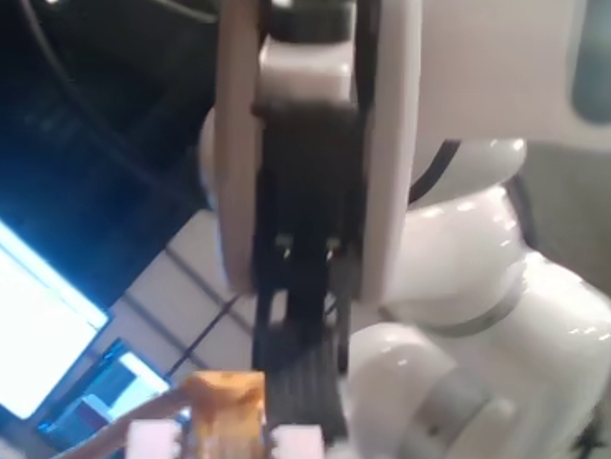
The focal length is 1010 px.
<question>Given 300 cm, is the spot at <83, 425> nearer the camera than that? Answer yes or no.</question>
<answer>yes</answer>
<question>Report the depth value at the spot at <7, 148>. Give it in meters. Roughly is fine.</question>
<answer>approximately 3.16 m</answer>
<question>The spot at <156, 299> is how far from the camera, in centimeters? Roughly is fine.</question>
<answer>approximately 260 cm</answer>
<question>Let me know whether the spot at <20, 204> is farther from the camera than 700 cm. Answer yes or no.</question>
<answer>no</answer>
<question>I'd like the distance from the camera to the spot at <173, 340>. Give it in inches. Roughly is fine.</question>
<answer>approximately 103 in</answer>
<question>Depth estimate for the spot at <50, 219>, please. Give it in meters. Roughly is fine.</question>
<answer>approximately 3.15 m</answer>
